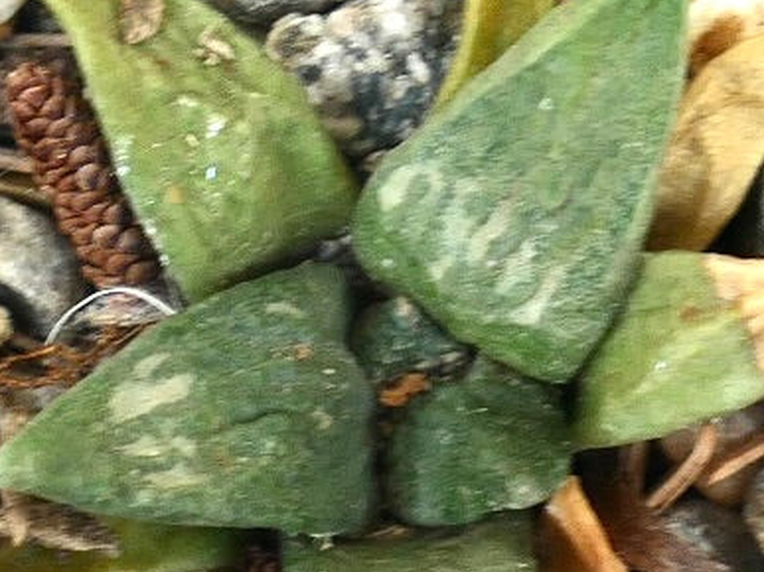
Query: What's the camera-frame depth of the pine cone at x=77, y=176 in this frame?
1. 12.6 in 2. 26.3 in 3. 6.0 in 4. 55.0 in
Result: 3
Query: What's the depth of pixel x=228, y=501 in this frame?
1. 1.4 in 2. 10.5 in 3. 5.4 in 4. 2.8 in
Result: 3
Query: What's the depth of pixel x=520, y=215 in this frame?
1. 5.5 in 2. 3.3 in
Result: 1
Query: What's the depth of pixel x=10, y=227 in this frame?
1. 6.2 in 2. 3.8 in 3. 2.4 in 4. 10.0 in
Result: 1
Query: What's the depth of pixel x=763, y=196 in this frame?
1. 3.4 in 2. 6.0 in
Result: 2
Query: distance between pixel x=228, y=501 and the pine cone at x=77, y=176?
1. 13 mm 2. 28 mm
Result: 2
